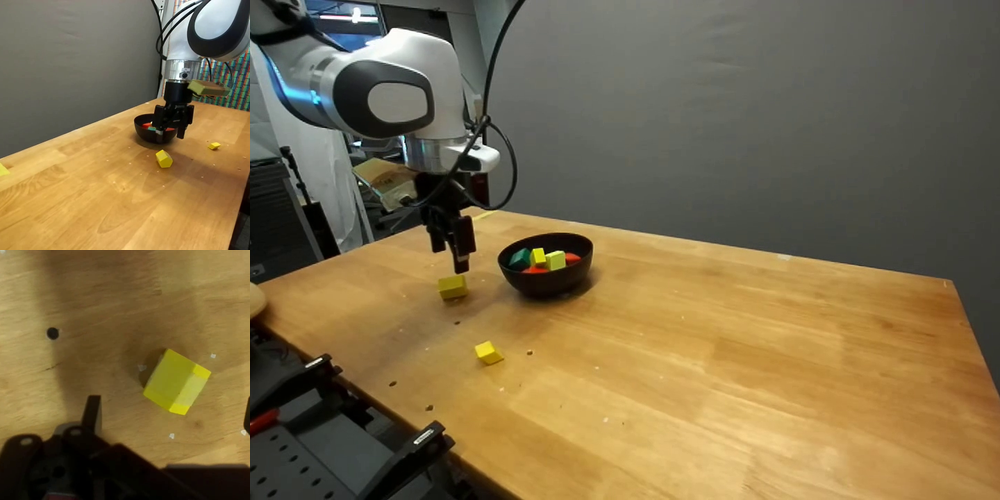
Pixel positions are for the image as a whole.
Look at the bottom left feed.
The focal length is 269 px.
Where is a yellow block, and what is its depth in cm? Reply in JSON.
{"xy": [176, 381], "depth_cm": 19.9}
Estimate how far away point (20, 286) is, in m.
0.191
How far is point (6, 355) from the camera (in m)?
0.203
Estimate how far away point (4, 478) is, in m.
0.086
